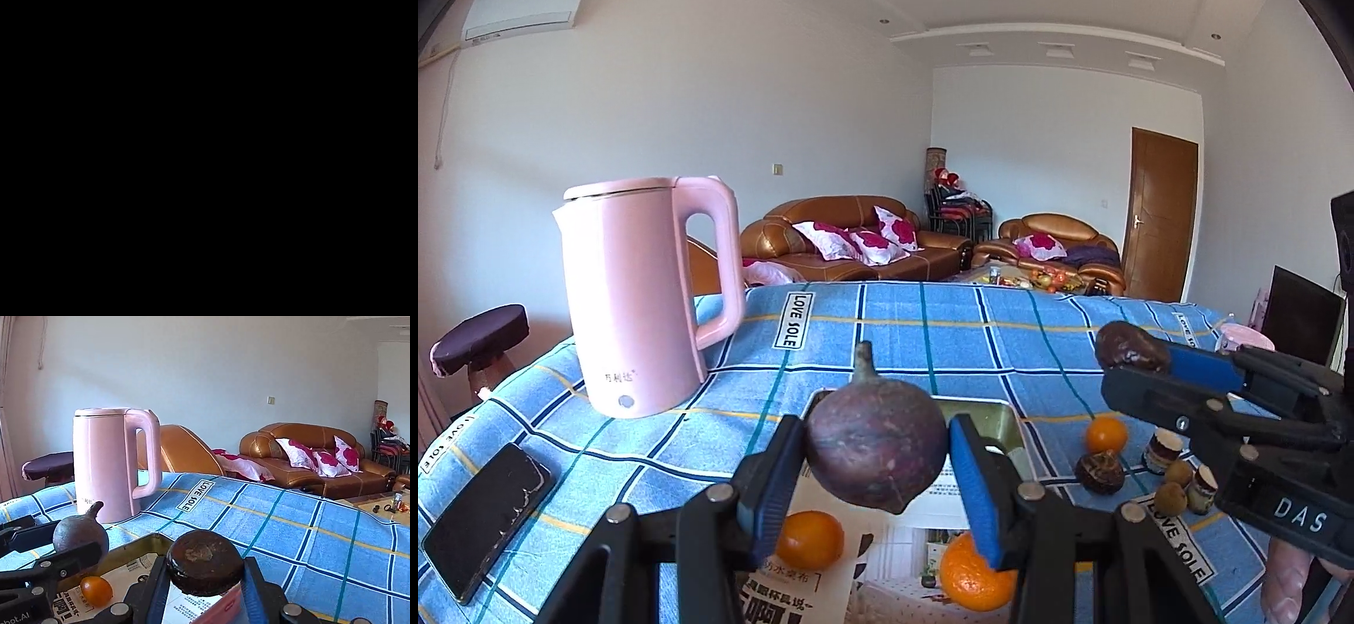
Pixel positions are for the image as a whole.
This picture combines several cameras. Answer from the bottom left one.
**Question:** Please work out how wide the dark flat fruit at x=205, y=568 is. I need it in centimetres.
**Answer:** 3.4 centimetres

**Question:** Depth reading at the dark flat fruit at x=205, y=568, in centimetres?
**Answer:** 10.5 centimetres

